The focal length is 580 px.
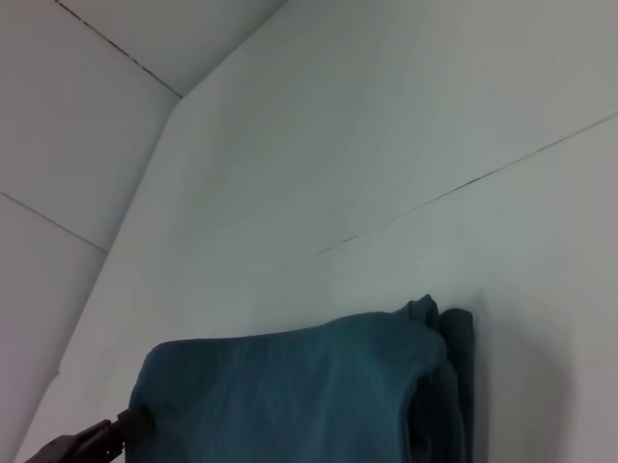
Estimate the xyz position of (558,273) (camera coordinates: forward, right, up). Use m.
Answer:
(0.304, 0.125, -0.021)

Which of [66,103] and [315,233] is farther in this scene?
[66,103]

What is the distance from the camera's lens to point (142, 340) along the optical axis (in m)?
0.68

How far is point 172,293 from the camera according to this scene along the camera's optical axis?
0.68 metres

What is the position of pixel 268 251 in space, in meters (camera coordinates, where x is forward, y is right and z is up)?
(0.558, -0.044, -0.017)

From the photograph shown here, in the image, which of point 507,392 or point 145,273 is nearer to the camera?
point 507,392

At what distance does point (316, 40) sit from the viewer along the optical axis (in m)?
0.77

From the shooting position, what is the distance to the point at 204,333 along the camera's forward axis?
567 millimetres

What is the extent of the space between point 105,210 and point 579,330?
89.8 centimetres

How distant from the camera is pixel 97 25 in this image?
1092 mm

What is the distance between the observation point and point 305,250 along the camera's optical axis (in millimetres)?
508

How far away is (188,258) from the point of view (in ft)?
2.31

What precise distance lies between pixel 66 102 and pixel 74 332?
0.41 m

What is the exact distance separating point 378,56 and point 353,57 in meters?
0.05

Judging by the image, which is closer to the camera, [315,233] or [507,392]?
[507,392]

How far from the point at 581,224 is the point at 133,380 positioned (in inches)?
19.44

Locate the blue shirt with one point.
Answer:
(291,395)

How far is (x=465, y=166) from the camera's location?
40.6 cm
